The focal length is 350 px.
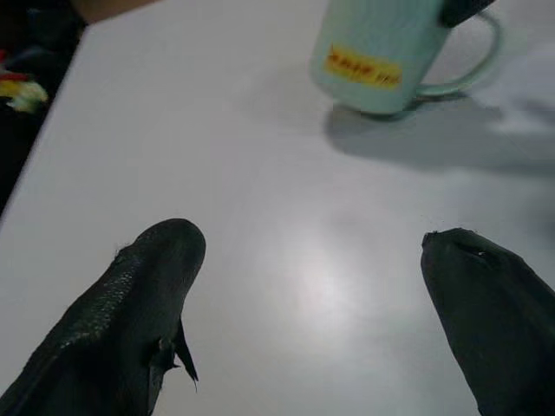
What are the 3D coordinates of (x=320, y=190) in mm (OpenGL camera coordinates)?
(26, 11, -236)

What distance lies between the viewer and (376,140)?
0.244 m

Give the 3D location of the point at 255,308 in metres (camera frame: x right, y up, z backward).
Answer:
(-0.015, -0.059, -0.205)

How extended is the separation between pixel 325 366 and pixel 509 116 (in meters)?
0.193

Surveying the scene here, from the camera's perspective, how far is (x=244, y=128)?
0.287m

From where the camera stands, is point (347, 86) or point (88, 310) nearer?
point (88, 310)

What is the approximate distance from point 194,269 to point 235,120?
0.218 metres

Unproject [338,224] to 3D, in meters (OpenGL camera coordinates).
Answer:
(0.036, -0.011, -0.219)

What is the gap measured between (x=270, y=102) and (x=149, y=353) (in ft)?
0.830

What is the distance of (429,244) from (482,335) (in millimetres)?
27

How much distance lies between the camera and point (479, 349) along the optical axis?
0.253ft

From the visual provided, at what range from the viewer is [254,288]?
21.2cm

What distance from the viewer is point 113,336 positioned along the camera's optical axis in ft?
0.199

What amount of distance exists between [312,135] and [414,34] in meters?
0.096

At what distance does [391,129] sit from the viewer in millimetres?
246

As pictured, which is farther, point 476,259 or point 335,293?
point 335,293

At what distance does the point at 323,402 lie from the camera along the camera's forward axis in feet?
0.553

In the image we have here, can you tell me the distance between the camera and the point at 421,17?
0.186 meters

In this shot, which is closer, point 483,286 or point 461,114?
point 483,286

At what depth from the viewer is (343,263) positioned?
0.669 feet

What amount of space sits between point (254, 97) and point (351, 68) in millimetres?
110
